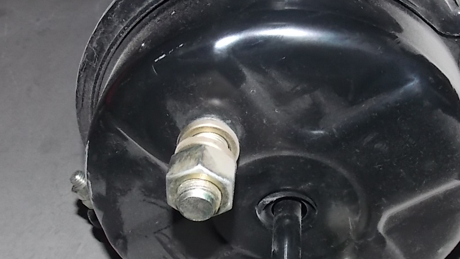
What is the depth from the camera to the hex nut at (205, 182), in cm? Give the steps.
Opposite edges: (200, 143), (200, 221)
Real size across the line of sight ≈ 2.9 cm
Size in pixels = 221 - 143 = 78 px
Focal length ≈ 590 px
Distance from the camera = focal length × real size / size in pixels = 590 × 2.9 / 78 = 21.9 cm
